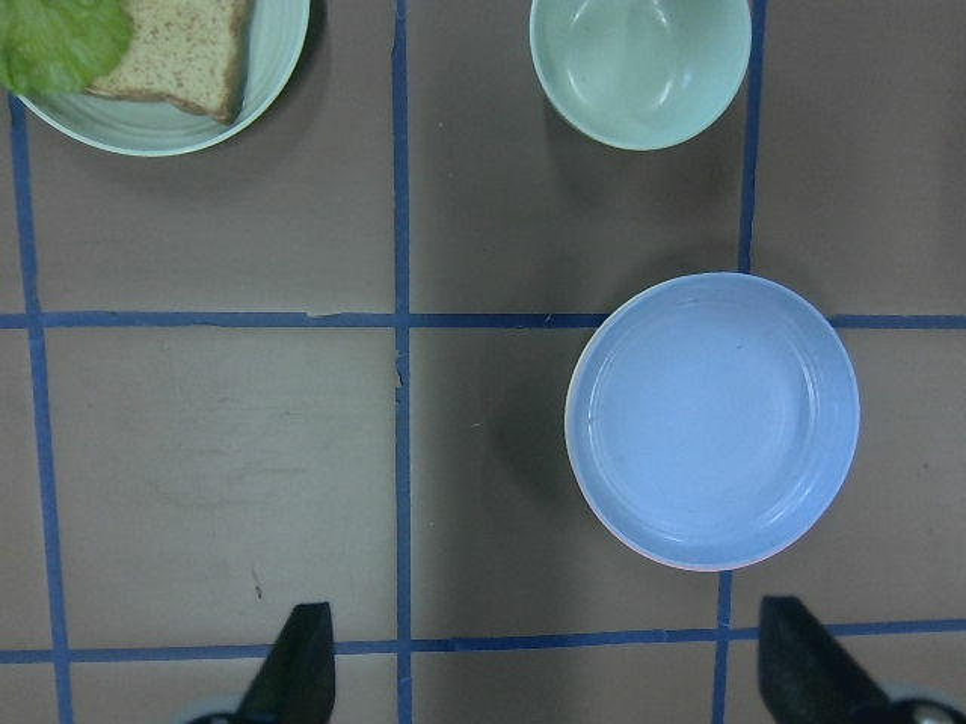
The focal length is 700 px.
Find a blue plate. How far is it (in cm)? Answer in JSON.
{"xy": [713, 395], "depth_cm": 50.5}
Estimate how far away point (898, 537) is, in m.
0.54
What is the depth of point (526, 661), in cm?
52.8
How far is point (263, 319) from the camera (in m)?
0.48
